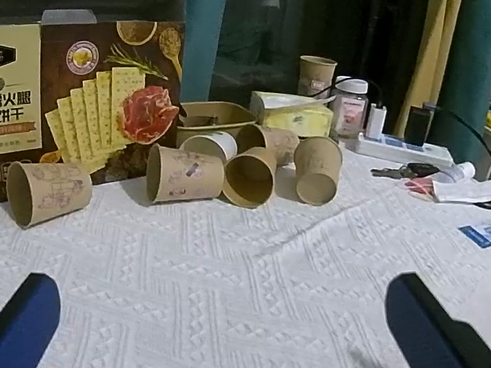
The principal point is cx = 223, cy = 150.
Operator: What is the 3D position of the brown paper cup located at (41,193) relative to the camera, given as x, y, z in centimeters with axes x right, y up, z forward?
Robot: (-19.2, -3.8, 42.2)
